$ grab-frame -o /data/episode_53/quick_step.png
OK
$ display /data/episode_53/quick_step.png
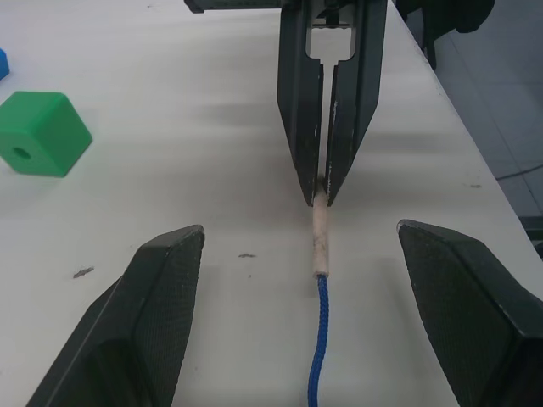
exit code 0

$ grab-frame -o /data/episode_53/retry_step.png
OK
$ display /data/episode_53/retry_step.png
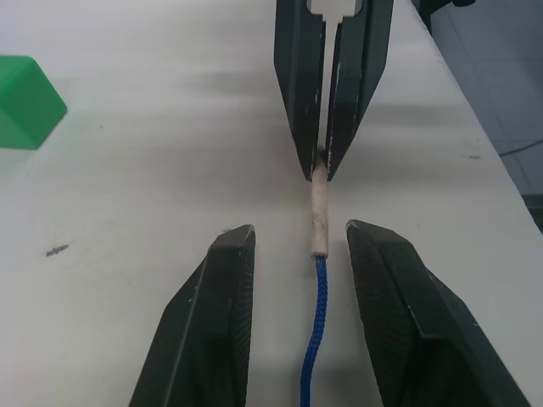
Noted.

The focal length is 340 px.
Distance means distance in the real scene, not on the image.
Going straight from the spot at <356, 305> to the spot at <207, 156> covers 83 millimeters.
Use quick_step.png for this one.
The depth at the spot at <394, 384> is 94 millimeters.
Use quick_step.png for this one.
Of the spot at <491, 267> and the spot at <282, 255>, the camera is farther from the spot at <282, 255>.
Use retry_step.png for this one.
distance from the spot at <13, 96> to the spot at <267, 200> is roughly 113 millimeters
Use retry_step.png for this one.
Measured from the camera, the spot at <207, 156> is 140 millimeters away.
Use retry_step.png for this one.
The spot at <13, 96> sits 136 millimeters from the camera.
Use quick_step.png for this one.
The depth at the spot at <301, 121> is 114 millimeters.
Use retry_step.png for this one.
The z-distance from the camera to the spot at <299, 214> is 120 millimeters.
